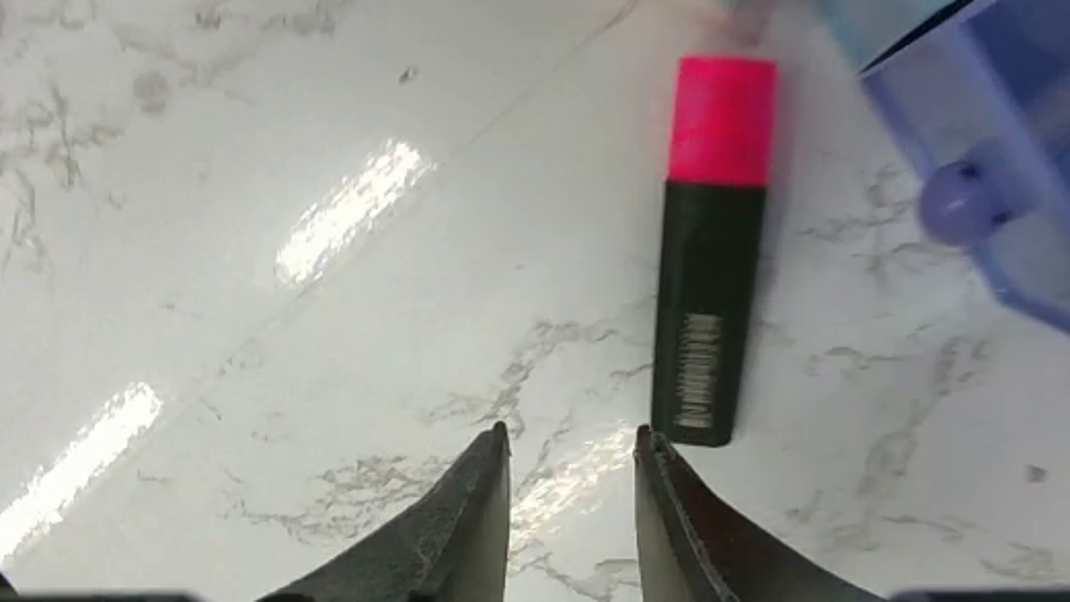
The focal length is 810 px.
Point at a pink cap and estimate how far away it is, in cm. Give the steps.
Pixel: (723, 93)
Endpoints: (718, 183), (728, 58)
Size in pixels = √((728 − 718)² + (183 − 58)²) = 125 px
Real size ≈ 3.2 cm
Depth = focal length × real size ÷ size in pixels = 810 × 3.2 ÷ 125 = 20.7 cm
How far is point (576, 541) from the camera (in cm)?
25.1
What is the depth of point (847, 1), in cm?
19.4
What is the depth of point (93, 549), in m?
0.284
